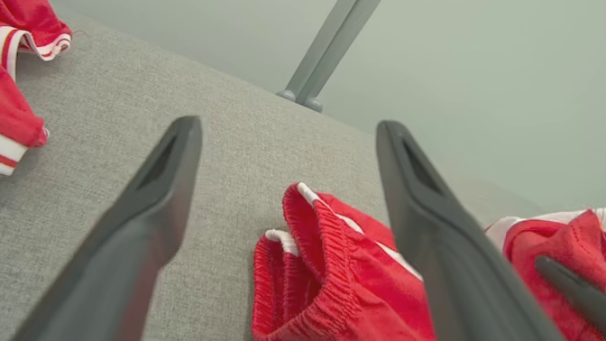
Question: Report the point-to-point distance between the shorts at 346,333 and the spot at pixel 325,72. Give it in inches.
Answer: Approximately 24.0 inches

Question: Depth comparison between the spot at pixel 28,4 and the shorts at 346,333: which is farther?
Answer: The spot at pixel 28,4

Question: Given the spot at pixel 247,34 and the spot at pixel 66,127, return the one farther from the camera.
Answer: The spot at pixel 247,34

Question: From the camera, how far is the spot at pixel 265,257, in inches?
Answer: Approximately 10.8 inches

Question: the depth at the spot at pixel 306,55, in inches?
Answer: Approximately 29.2 inches

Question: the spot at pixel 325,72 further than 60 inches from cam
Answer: No

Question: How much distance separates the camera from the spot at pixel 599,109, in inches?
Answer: Approximately 36.4 inches

